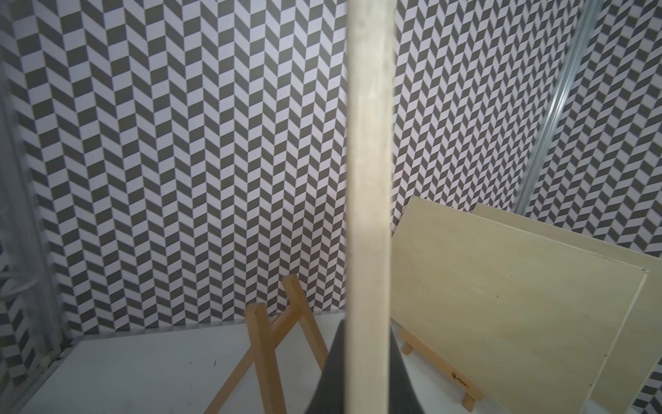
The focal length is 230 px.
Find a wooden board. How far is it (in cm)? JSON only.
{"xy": [515, 304], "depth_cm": 43.1}
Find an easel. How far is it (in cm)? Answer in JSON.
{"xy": [267, 334], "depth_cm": 29.3}
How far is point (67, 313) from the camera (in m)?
0.47
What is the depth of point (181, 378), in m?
0.45
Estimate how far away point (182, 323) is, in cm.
55.4
